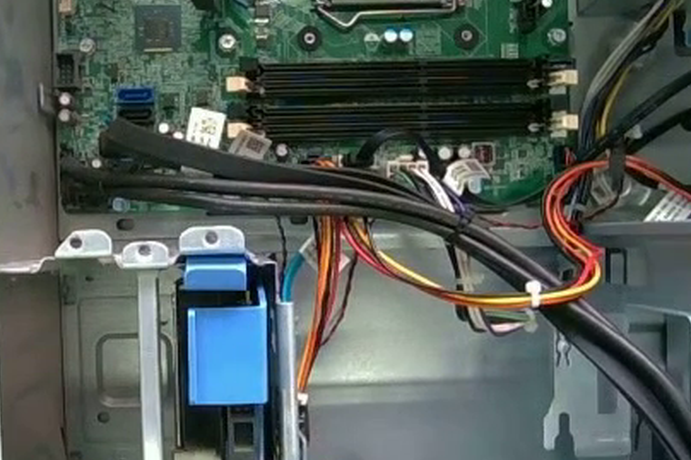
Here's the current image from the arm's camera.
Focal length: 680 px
From the viewpoint of this photo, the blue block at (228, 342) is 7.1 in away.
Measured across, the blue block at (228, 342) comes to 0.8 in.
